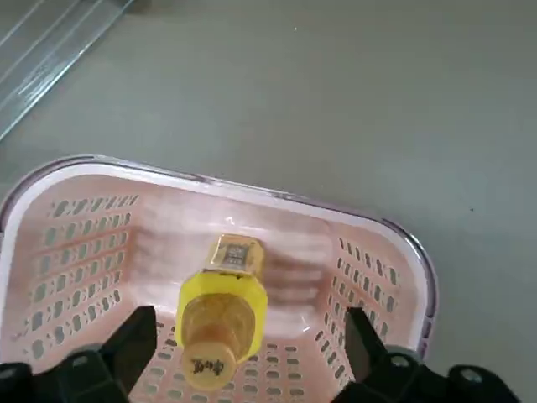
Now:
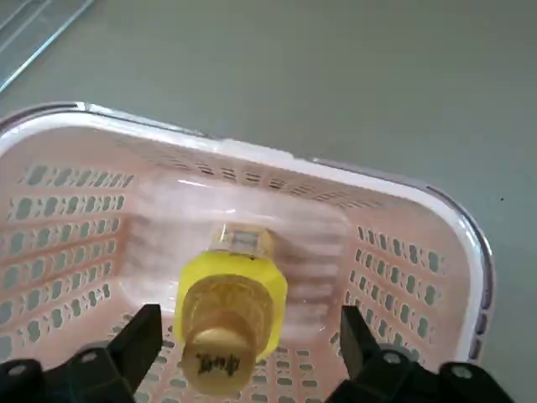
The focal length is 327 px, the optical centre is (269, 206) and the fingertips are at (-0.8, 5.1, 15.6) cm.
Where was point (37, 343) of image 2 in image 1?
[61, 345]
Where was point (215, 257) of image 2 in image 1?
[207, 277]
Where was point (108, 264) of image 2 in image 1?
[118, 273]
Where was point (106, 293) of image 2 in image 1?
[117, 298]
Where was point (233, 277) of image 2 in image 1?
[222, 295]
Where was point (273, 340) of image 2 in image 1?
[256, 344]
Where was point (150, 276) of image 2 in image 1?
[155, 282]
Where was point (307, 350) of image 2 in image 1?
[295, 346]
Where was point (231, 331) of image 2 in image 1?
[219, 341]
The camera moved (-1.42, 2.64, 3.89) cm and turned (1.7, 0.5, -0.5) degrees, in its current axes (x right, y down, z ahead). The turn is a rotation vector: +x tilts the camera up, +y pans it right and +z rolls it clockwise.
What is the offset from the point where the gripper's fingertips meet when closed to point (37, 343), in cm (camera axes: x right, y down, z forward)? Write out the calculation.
Match in image 1: (61, 345)
Lens distortion: small
Without the rotation = (61, 345) rotated by (-1.7, -0.5, 0.5) degrees = (53, 356)
Disparity in x = 53 − 37 = 16 px
Pixels from centre = 53 − 269 = -216 px
Depth = (focal length × move right − pixels from centre × move ahead) ÷ disparity = (327 × (-1.42) − (-216) × 3.89) ÷ 16 = (-464.34 − (-840.24)) ÷ 16 = 375.9 ÷ 16 = 23.5 cm
Right of the camera ≈ -16.9 cm
Down from the camera ≈ 10.0 cm
Offset = (right, down, depth) − fingertips = (-16.9, 10.0, 23.5) − (-0.8, 5.1, 15.6) = (-16.1, 4.9, 7.9) cm
Is that point where the fingertips would close? no
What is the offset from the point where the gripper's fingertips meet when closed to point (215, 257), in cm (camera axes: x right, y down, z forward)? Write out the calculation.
Match in image 1: (207, 277)
Lens distortion: small
Without the rotation = (207, 277) rotated by (-1.7, -0.5, 0.5) degrees = (203, 287)
Disparity in y = 287 − 257 = 30 px
Pixels from centre = 287 − 206 = 81 px
Depth = (focal length × move down − pixels from centre × move ahead) ÷ disparity = (327 × 2.64 − 81 × 3.89) ÷ 30 = (863.28 − 315.09) ÷ 30 = 548.19 ÷ 30 = 18.3 cm
Right of the camera = (x − centre x) × depth ÷ focal length = (215 − 269) × 18.3 ÷ 327 = -3.0 cm
Down from the camera = (y − centre y) × depth ÷ focal length = (257 − 206) × 18.3 ÷ 327 = 2.9 cm
Offset = (right, down, depth) − fingertips = (-3.0, 2.9, 18.3) − (-0.8, 5.1, 15.6) = (-2.2, -2.2, 2.7) cm
Is that point where the fingertips would close? no
